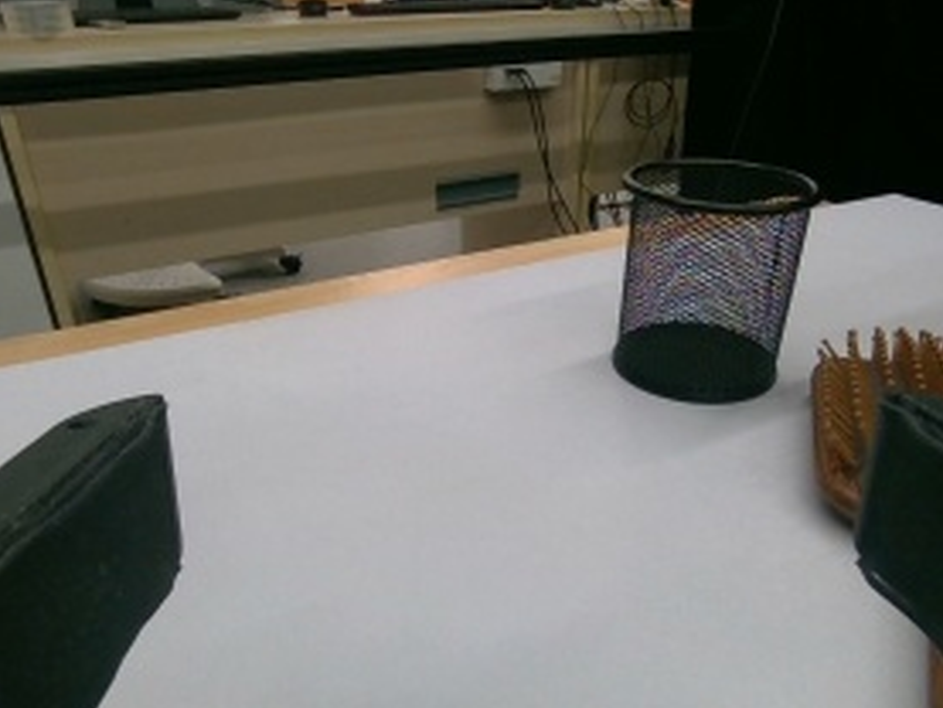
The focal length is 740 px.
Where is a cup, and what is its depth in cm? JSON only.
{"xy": [716, 209], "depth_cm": 31.3}
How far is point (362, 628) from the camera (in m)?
0.238
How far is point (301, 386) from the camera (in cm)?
38.4
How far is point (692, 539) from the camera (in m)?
0.271
